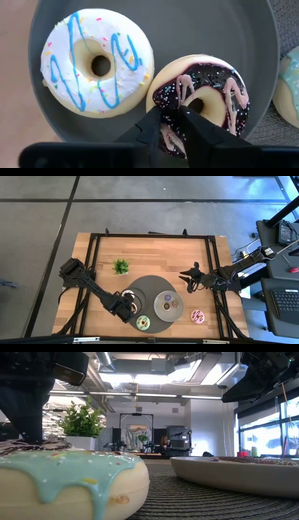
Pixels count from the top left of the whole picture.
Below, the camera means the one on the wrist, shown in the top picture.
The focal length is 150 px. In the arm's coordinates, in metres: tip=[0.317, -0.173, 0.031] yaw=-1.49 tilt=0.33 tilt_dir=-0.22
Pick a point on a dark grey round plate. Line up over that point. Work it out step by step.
Dark grey round plate: at (261, 70)
Spot straight below the gripper: (164, 111)
Error right in the picture ~ 0.095 m
Error up in the picture ~ 0.031 m
Picture right, in the arm's axes = (cos(yaw), sin(yaw)) = (cos(-1.49), sin(-1.49)) = (0.081, -0.997)
Picture up, in the arm's axes = (-sin(yaw), cos(yaw)) = (0.997, 0.081)
Move = error right * picture right + error up * picture up = 0.095 * (0.081, -0.997) + 0.031 * (0.997, 0.081) = (0.039, -0.092) m
Goal = tip + move = (0.317, -0.173) + (0.039, -0.092) = (0.356, -0.265) m
Distance to move = sqrt(0.039**2 + (-0.092)**2) = 0.100 m
Lined up already (within 0.02 m)? 0.100 >= 0.02, so no
